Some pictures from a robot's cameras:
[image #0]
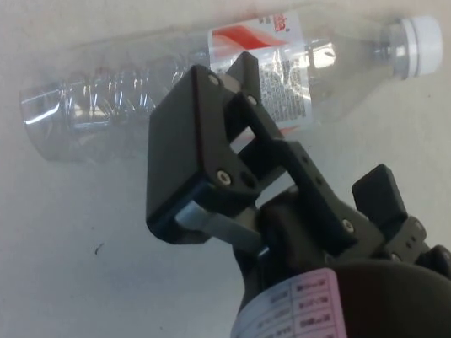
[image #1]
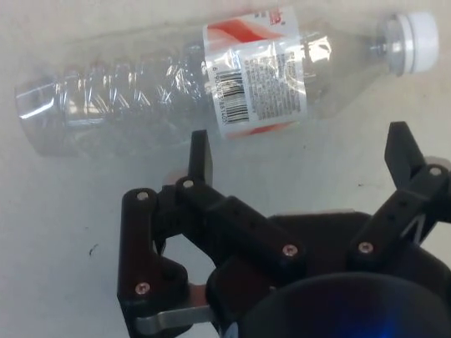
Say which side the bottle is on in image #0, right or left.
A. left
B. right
B.

